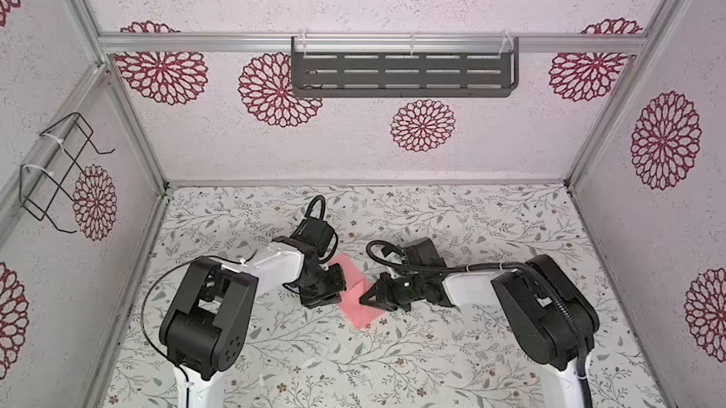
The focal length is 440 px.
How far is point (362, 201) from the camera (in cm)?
119.7
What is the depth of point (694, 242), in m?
0.857
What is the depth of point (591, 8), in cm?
91.4
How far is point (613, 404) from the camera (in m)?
0.857
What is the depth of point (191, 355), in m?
0.553
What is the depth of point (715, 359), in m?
0.810
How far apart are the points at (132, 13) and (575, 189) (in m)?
1.219
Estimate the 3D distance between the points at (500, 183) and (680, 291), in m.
0.505
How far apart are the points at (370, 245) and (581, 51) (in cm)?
66.0
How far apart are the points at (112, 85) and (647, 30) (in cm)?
119.2
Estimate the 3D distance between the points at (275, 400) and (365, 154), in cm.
67.9
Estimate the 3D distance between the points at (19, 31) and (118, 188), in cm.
40.1
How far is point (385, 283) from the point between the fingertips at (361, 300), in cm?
10.9
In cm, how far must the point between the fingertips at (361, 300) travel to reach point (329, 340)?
12.0
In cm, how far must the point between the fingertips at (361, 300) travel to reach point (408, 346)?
14.9
